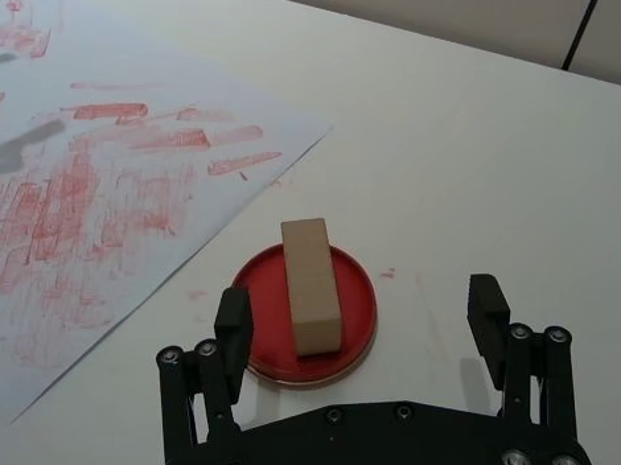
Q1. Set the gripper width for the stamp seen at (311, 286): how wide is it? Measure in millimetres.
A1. Approx. 18mm

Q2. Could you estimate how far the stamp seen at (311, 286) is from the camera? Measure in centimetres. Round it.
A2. Approx. 20cm

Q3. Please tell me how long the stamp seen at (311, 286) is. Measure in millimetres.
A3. Approx. 55mm

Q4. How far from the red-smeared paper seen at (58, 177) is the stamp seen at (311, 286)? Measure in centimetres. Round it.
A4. Approx. 16cm

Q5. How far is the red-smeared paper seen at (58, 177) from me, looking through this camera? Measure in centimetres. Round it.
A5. Approx. 27cm

